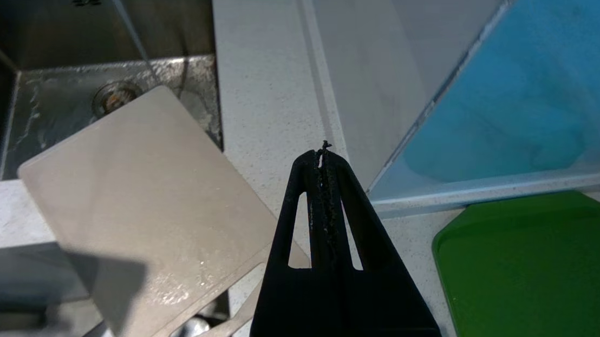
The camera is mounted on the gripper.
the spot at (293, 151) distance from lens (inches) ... 20.8
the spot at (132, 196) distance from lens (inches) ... 18.9
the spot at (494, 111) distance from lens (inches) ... 11.0
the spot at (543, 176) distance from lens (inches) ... 18.9
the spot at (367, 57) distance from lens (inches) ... 14.3
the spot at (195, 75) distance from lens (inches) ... 32.7
